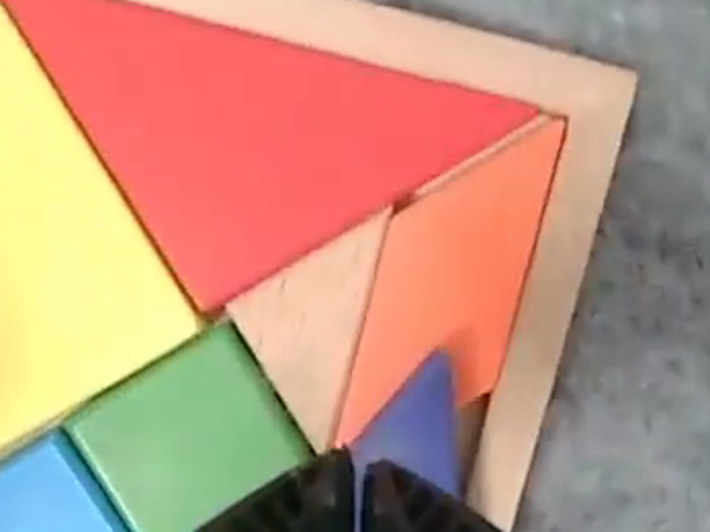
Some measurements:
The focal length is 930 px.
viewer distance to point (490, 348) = 16.3 cm.
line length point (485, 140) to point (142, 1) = 6.3 cm.
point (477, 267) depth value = 16.2 cm.
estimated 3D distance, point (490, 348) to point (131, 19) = 8.3 cm.
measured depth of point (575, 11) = 16.5 cm.
